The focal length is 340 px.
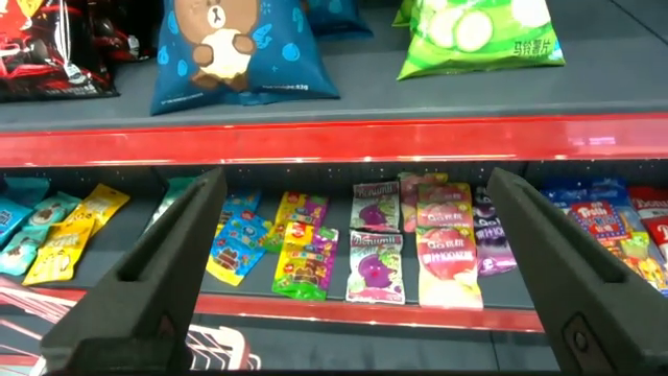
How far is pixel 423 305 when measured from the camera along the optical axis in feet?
2.036

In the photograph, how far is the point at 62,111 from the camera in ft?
1.384

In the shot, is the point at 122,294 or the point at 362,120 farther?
the point at 362,120

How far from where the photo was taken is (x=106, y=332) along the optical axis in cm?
6.4

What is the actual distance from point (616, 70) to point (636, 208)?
50.3cm

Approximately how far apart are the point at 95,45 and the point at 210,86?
0.767 ft

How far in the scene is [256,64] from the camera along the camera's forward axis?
33.1 cm

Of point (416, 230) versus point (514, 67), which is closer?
point (514, 67)

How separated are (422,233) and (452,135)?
0.400m

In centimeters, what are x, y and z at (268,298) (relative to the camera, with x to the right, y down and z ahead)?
(-12.6, 20.5, 65.6)

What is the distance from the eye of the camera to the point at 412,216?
28.86 inches

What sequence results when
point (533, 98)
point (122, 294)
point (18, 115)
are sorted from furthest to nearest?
point (18, 115) → point (533, 98) → point (122, 294)

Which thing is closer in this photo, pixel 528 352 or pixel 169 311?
pixel 169 311

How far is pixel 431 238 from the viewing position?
0.684 m

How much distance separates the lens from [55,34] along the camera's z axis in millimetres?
421

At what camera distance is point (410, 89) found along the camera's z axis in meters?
0.360

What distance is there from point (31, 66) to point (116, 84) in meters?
0.086

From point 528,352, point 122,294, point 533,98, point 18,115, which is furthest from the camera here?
point 528,352

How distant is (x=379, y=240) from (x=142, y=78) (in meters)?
0.492

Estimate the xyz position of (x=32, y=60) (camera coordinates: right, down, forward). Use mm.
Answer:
(-365, -156, 417)

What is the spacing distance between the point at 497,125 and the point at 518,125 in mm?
18

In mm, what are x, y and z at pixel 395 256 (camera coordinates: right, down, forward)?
(115, 128, 671)

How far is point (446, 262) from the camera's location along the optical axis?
0.654 m
